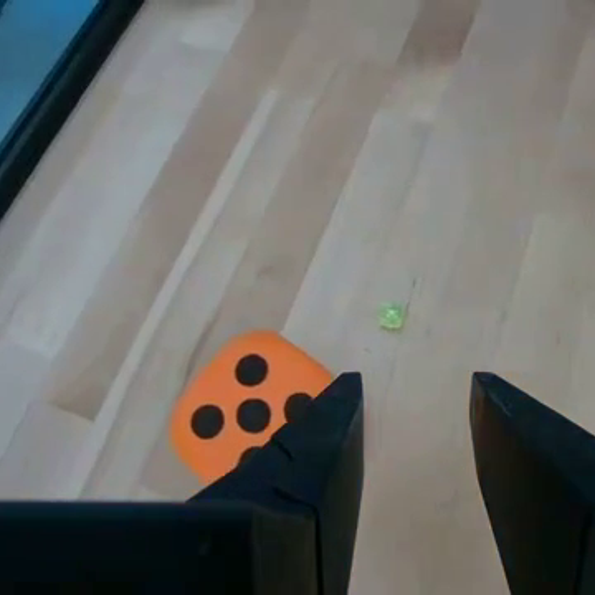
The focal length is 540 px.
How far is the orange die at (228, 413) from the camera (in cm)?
27.2
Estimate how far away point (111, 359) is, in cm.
36.1
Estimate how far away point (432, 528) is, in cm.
31.6
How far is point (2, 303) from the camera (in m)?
0.379
